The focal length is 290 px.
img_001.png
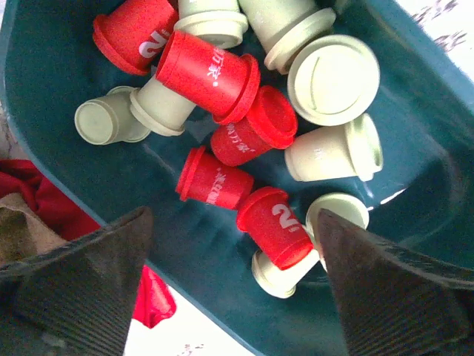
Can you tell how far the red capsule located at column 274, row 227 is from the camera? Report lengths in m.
0.163 m

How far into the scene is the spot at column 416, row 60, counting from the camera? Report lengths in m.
0.093 m

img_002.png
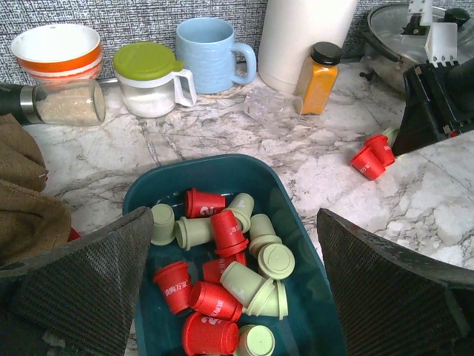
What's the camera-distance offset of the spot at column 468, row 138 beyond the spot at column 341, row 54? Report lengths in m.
0.080 m

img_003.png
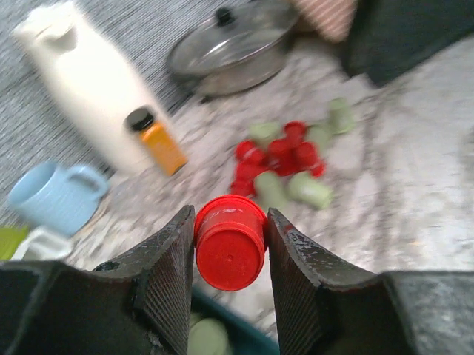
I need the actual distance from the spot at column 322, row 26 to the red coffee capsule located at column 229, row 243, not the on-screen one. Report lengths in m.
0.514 m

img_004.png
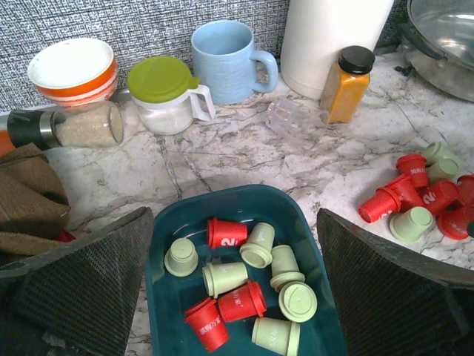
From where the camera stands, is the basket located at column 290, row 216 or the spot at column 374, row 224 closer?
The basket located at column 290, row 216

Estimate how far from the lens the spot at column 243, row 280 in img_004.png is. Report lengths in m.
0.302 m

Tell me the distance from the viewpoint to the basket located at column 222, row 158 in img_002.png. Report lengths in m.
0.325 m

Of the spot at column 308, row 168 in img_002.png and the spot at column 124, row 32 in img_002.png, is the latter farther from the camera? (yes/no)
Yes

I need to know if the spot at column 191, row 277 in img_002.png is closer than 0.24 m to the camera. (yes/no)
No

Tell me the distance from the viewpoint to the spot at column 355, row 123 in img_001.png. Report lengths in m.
0.134 m

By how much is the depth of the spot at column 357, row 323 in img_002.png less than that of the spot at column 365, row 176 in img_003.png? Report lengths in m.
0.243 m

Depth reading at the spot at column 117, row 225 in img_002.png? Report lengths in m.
0.117 m

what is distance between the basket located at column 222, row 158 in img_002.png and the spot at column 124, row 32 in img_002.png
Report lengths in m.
0.328 m

